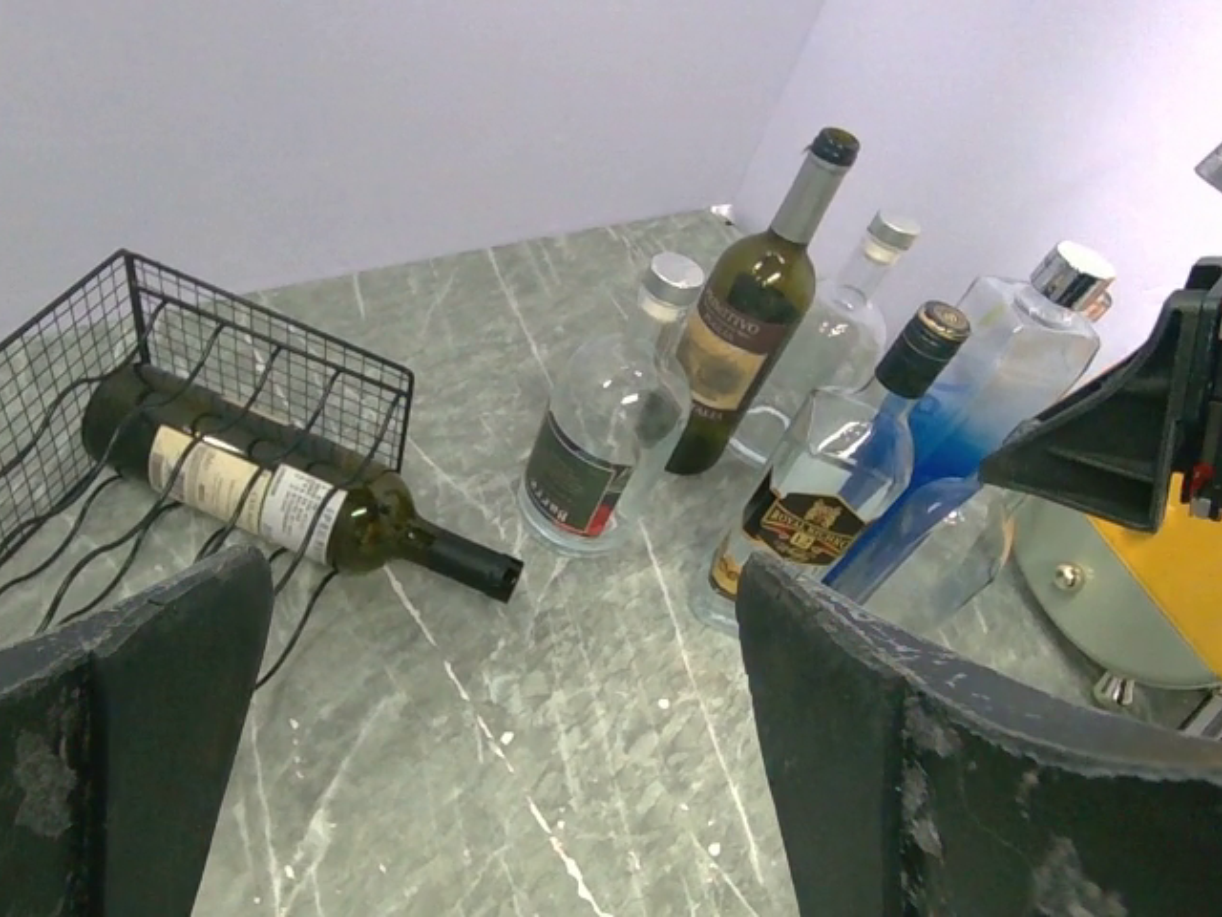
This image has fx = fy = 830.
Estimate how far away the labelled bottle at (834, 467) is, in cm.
47.5
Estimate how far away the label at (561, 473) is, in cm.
57.3
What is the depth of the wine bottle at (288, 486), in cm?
52.3
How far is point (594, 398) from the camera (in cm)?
52.7
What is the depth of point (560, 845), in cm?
47.8
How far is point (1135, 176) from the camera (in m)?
0.702
